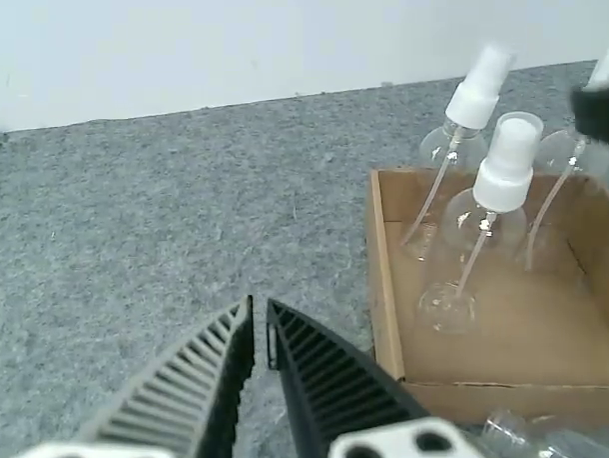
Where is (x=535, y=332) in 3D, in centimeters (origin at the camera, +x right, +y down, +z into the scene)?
(17.4, 7.8, 34.0)

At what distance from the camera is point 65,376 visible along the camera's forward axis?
318 mm

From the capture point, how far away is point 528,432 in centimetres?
26.8

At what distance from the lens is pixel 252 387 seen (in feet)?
0.972

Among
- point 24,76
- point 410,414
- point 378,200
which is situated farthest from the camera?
point 24,76

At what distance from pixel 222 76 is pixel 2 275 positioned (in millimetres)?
314

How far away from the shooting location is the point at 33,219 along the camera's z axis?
417mm

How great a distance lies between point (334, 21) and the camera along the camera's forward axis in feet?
1.682

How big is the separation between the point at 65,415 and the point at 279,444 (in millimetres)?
148

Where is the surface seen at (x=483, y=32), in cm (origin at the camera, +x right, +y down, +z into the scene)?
(21.3, -23.3, 54.2)

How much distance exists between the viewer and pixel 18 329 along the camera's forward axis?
0.341 m

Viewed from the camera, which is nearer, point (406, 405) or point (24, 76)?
point (406, 405)

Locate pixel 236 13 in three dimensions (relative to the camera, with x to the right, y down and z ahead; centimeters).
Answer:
(-7.4, -23.2, 49.1)

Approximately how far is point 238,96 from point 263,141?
4.03 inches

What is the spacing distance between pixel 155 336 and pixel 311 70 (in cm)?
36.6

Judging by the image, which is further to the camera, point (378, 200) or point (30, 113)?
point (30, 113)

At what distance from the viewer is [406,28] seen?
1.737ft

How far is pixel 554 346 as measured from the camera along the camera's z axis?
0.332 m

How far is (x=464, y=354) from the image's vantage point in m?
0.330

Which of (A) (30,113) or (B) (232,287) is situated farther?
(A) (30,113)

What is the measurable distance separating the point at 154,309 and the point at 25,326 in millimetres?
96

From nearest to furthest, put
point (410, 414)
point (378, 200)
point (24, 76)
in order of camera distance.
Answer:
point (410, 414) → point (378, 200) → point (24, 76)

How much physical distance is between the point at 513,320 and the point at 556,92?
0.333 m
